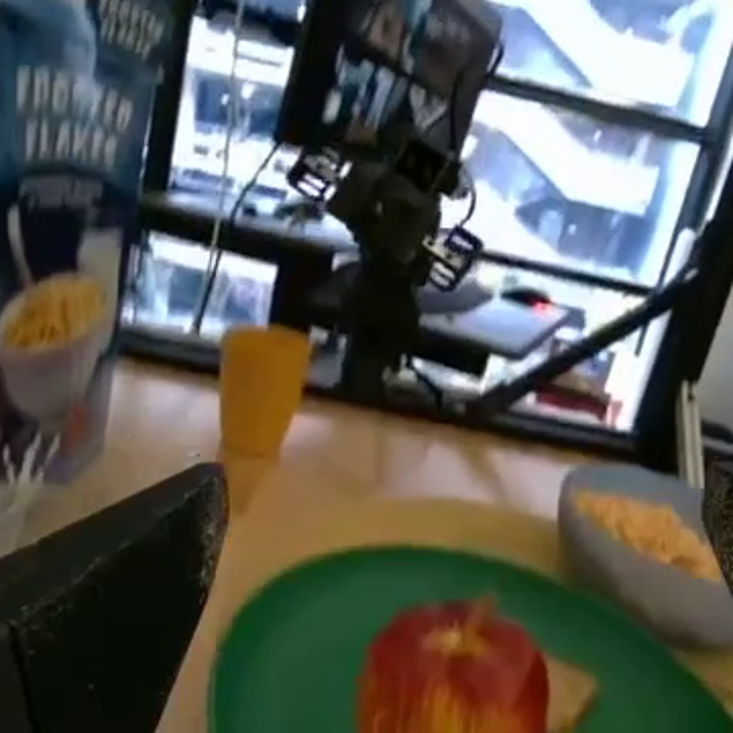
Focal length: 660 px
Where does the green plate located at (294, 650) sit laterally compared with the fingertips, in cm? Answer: left by 6.6 cm
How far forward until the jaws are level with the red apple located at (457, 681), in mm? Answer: 90 mm
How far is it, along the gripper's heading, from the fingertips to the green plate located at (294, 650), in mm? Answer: 174 mm
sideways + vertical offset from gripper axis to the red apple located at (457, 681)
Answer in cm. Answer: right by 1.0 cm; down by 13.2 cm
